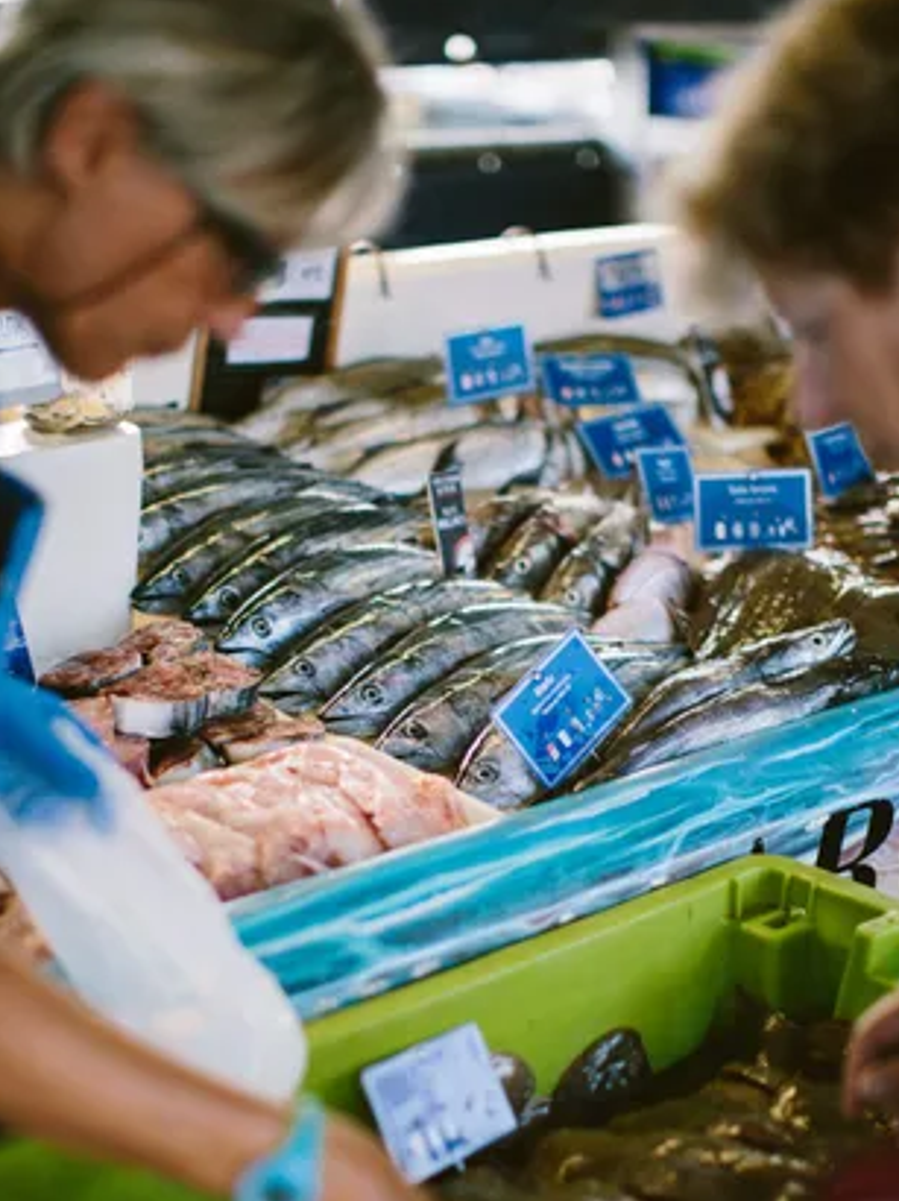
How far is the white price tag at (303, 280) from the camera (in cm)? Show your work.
Opposite edges: (262, 289), (334, 289)
Physical size ~ 19.8 cm
Size in pixels = 334 - 262 = 72 px
Focal length ~ 1760 px
Depth = focal length * physical size / size in pixels = 1760 * 19.8 / 72 = 484.0 cm
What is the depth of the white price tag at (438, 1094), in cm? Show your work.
Opposite edges: (378, 1131), (504, 1074)
Physical size ~ 17.0 cm
Size in pixels = sqrt((504 - 378)**2 + (1131 - 1074)**2) = 138 px
Depth = focal length * physical size / size in pixels = 1760 * 17.0 / 138 = 216.8 cm
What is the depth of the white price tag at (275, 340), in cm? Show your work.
Opposite edges: (229, 342), (312, 339)
Physical size ~ 22.8 cm
Size in pixels = sqrt((312 - 229)**2 + (342 - 339)**2) = 83 px
Depth = focal length * physical size / size in pixels = 1760 * 22.8 / 83 = 483.5 cm
